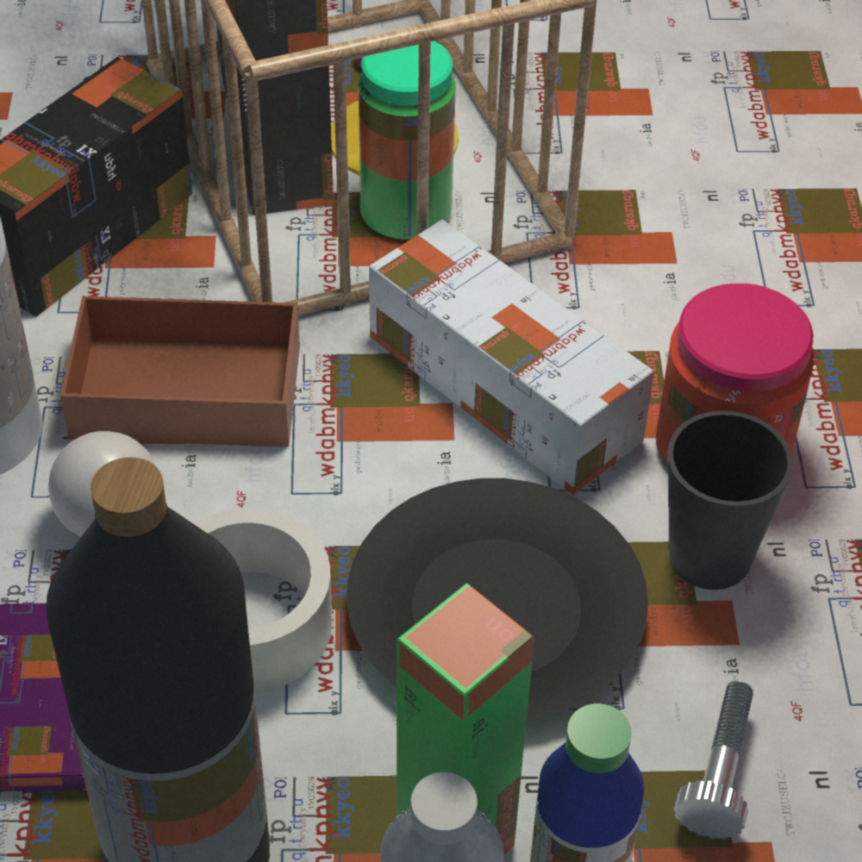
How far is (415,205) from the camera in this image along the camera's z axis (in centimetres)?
131.0

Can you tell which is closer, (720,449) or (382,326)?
(720,449)

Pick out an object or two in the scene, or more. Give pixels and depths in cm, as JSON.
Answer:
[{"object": "tray", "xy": [183, 371], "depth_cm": 125.0}]

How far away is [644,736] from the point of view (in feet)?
3.52

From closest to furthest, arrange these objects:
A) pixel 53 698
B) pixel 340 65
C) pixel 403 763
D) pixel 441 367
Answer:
pixel 403 763, pixel 53 698, pixel 340 65, pixel 441 367

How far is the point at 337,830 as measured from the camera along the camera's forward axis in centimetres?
103.1

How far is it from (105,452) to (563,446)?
0.28 meters

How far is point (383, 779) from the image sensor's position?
41.42 inches

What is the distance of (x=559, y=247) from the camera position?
4.358 feet

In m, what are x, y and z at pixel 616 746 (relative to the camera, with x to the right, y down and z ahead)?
(0.086, 0.147, 0.882)

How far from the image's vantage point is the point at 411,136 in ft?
4.14

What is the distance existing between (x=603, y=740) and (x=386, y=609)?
257 millimetres

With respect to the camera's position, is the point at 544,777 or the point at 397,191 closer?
the point at 544,777

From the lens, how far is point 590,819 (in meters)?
0.90

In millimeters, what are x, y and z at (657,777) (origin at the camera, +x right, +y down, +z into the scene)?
(126, 193, 1055)

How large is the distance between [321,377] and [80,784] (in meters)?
0.34

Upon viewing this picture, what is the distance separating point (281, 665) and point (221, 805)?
0.17 metres

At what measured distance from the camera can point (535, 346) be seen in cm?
118.0
